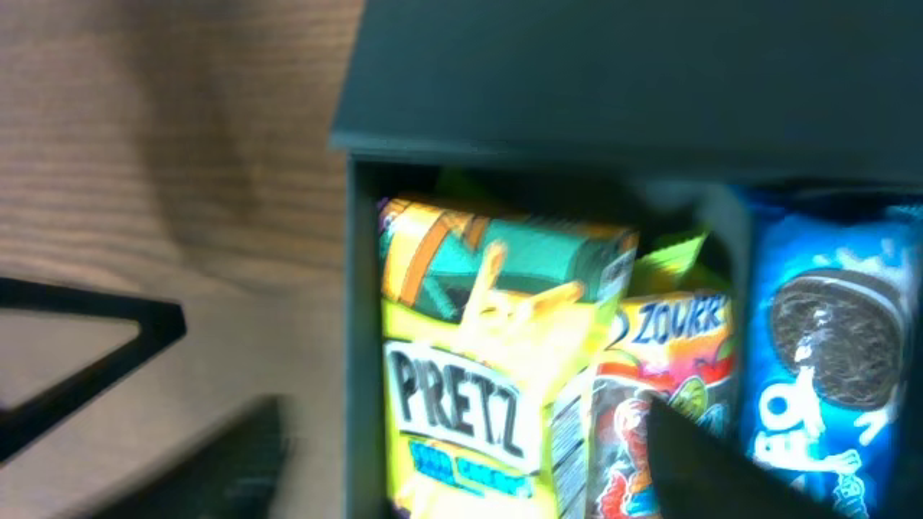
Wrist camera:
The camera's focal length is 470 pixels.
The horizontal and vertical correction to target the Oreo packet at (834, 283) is 11.7 cm to the right and 0.4 cm up.
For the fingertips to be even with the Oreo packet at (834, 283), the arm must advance 5.6 cm.
